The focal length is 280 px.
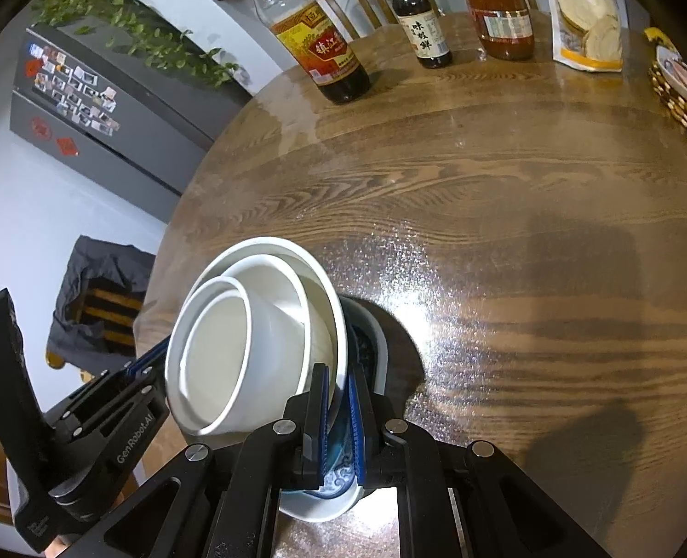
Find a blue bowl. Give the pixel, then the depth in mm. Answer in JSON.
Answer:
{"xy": [340, 483], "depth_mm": 134}

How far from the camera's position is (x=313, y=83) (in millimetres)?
383

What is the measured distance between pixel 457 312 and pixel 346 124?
0.795 ft

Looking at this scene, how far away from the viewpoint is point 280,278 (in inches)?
5.72

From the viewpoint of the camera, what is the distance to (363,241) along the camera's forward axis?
0.707 feet

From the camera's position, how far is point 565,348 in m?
0.121

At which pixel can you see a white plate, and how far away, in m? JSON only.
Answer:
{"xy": [321, 508], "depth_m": 0.129}

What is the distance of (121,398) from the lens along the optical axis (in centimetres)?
10.5

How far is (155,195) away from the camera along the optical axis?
1.292 m

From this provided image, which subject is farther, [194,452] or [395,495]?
[395,495]

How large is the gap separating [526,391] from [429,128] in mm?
229

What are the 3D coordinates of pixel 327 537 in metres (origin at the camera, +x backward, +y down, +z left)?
(-0.134, 0.177, 0.009)

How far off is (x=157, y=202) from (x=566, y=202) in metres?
1.805

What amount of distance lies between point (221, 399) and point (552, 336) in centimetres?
19.9

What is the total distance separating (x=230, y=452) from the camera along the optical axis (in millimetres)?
66

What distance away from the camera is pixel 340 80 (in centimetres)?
27.4

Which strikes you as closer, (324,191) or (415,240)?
(415,240)

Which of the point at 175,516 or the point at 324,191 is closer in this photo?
the point at 175,516

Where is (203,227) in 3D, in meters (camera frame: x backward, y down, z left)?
(-0.358, -0.074, 0.195)
